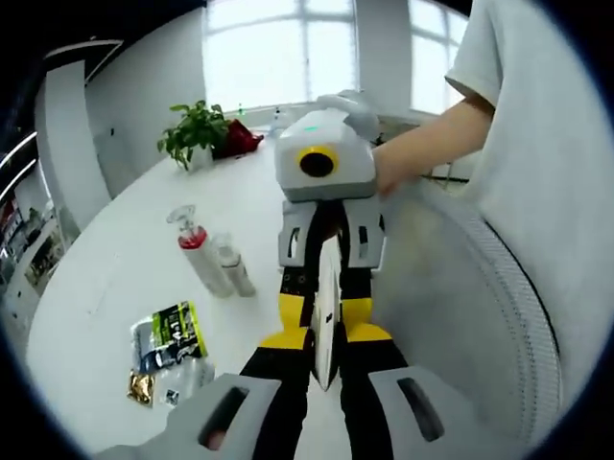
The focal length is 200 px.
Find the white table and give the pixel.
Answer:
(115, 279)

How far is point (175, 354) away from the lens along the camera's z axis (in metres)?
0.220

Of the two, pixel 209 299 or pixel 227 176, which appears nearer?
pixel 209 299

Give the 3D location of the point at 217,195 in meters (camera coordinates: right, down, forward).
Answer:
(-0.308, -0.111, 0.613)

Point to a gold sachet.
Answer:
(142, 385)

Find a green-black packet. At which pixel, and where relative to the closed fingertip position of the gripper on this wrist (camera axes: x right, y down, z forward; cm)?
(175,331), offset (-22.4, 11.9, 12.7)

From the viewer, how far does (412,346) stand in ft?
0.750

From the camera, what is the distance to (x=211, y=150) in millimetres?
926

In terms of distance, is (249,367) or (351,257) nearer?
(249,367)

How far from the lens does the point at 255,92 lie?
74.85 inches

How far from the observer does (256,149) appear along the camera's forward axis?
3.275 ft

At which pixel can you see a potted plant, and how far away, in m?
[197,129], 0.727 m

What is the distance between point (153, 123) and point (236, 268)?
9.731ft

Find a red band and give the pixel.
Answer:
(194, 240)

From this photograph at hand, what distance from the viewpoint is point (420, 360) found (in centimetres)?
20.7

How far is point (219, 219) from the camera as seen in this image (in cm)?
50.4

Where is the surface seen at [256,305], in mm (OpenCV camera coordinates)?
(-88, 123, 307)

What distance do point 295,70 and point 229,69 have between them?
2.536ft

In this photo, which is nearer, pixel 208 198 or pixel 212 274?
pixel 212 274

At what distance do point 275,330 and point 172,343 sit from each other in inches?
7.11

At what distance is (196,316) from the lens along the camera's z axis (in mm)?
281

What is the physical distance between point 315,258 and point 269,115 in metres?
2.360
